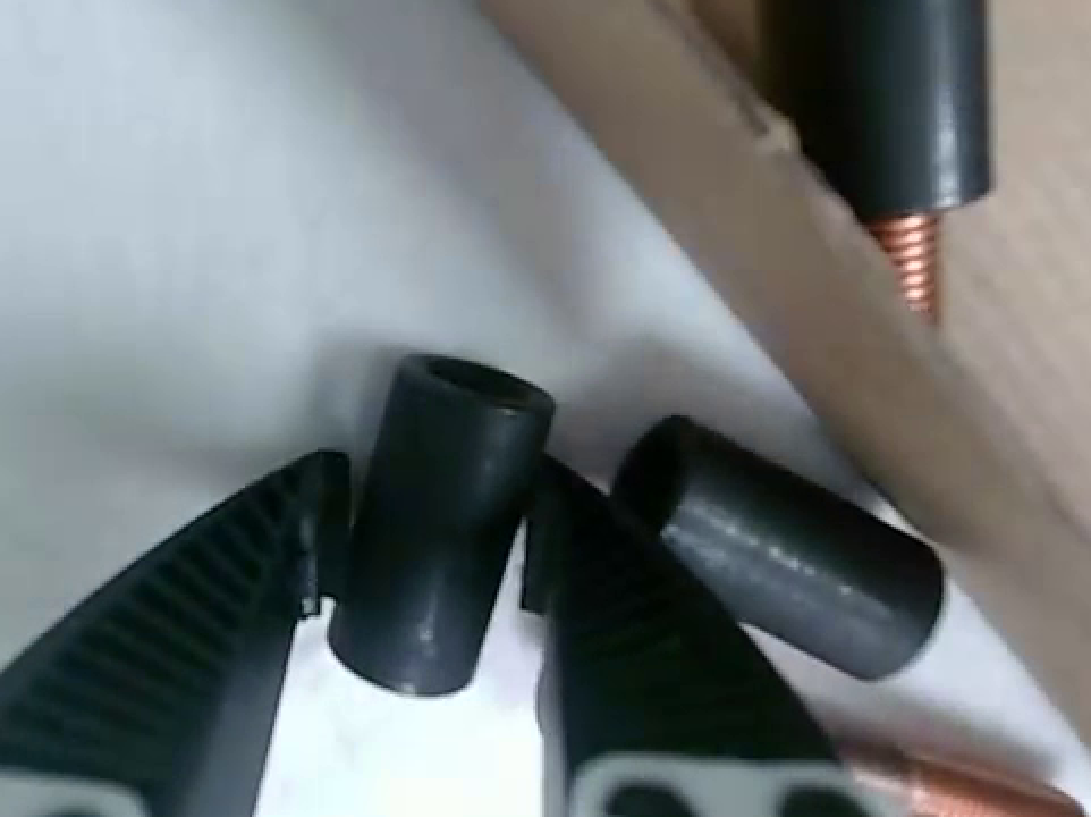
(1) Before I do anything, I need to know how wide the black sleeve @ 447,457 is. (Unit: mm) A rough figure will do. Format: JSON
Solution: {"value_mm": 19}
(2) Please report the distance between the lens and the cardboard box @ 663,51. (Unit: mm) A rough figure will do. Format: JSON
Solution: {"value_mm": 105}
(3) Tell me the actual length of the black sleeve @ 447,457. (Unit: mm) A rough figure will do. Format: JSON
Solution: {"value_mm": 44}
